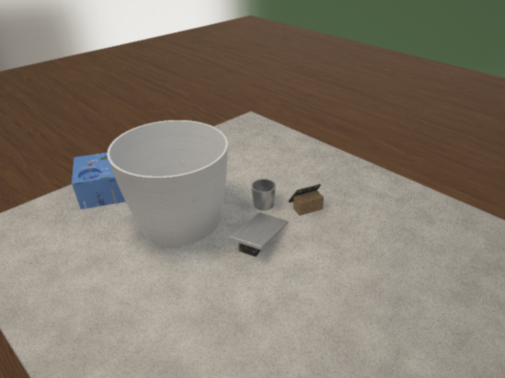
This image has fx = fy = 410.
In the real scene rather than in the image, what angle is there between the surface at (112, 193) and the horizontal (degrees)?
90

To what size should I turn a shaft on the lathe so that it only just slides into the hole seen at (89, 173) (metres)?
0.055

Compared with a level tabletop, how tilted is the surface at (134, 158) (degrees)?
83

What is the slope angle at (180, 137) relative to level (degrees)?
84

